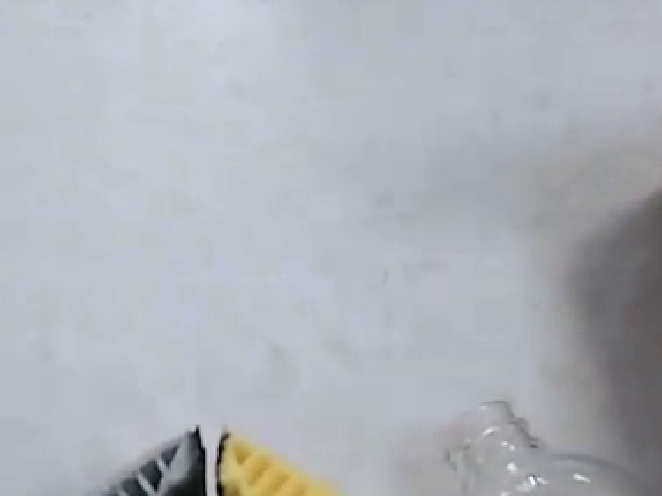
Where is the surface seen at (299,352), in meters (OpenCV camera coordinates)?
(-0.009, 0.030, 0.229)

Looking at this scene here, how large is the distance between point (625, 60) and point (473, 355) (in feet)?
0.38

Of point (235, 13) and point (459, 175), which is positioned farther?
point (235, 13)

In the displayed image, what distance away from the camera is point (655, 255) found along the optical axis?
223 millimetres

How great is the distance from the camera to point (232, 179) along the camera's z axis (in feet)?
0.93

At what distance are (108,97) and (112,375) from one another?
0.14 meters

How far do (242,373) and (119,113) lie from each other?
14.7 centimetres

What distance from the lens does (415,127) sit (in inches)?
10.85

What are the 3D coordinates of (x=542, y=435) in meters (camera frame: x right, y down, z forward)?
(0.051, 0.045, 0.195)

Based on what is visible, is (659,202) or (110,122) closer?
(659,202)

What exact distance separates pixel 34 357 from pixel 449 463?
141 mm

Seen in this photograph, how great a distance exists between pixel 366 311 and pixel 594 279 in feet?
0.20

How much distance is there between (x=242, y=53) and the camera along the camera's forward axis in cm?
32.8

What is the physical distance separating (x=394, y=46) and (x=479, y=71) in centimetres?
3.7

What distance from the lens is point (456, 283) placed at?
0.756 ft

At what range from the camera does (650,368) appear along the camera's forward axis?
201 mm

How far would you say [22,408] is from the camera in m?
0.24

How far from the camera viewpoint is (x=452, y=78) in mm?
284

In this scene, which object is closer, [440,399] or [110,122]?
[440,399]

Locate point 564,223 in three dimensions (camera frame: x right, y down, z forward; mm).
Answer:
(66, -7, 236)

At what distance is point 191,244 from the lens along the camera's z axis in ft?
0.88
